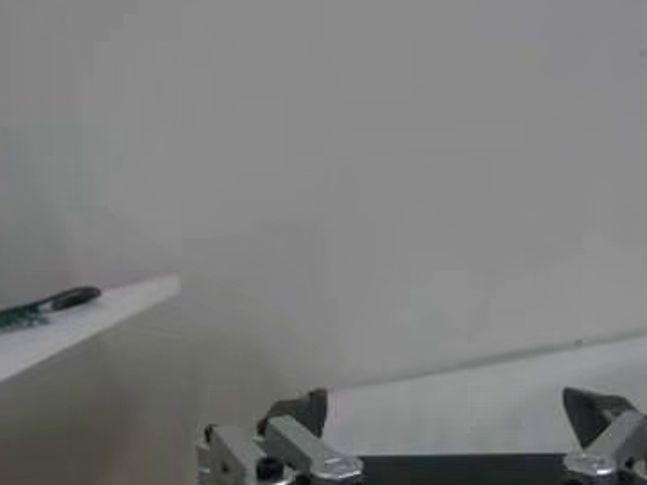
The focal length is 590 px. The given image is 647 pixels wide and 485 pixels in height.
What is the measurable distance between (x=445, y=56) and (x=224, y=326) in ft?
1.487

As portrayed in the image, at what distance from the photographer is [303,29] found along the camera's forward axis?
71.5cm

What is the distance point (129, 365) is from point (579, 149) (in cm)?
67.6

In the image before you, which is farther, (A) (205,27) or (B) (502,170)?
(A) (205,27)

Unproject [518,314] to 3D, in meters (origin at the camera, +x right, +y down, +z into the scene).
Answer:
(0.243, 0.089, 0.703)

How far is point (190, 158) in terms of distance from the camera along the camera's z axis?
78.9 centimetres

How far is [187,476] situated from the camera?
0.896m

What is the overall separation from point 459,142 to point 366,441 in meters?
0.355

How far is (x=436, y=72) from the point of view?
0.679m

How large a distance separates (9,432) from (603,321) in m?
0.891

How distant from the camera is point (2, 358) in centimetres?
50.9

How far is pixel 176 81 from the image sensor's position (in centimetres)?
77.4

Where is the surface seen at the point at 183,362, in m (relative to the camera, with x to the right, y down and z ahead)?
(-0.191, 0.168, 0.856)

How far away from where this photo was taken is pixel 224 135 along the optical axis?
76.9cm

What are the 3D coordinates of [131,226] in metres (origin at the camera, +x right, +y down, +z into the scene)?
(-0.251, -0.020, 0.834)

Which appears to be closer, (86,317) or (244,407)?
(86,317)

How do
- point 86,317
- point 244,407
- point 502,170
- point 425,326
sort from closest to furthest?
point 86,317 < point 502,170 < point 425,326 < point 244,407

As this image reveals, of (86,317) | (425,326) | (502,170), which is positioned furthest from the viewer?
(425,326)

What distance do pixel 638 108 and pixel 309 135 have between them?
0.387 meters

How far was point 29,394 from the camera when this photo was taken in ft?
3.108

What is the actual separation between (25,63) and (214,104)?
0.855 feet

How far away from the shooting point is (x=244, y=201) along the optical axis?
0.779 m

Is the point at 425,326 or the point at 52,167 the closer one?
the point at 425,326
